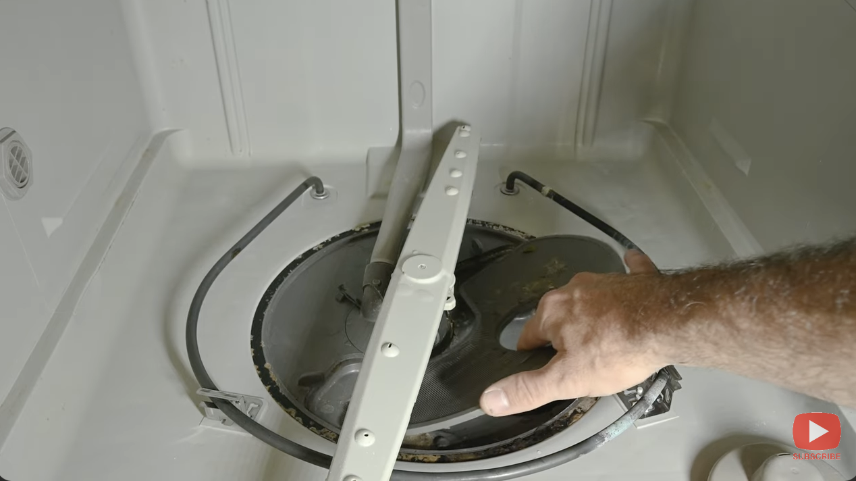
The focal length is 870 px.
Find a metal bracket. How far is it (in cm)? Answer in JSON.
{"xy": [233, 398], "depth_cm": 62.6}
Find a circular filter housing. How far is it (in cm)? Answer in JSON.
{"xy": [459, 359], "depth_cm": 68.0}
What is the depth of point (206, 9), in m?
0.831
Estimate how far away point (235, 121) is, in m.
0.902
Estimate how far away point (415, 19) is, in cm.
82.4
